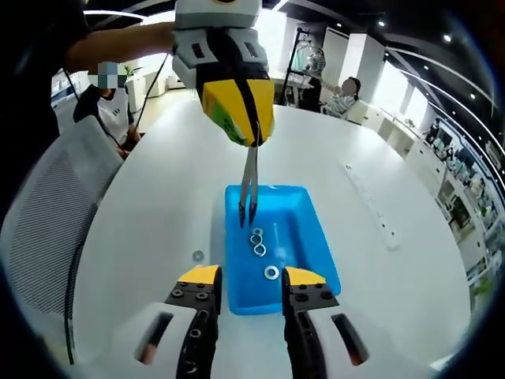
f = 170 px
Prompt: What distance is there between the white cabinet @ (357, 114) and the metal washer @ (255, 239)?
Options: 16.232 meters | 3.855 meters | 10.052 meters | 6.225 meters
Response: 3.855 meters

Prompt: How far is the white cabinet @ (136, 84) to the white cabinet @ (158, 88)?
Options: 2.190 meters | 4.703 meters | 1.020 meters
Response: 1.020 meters

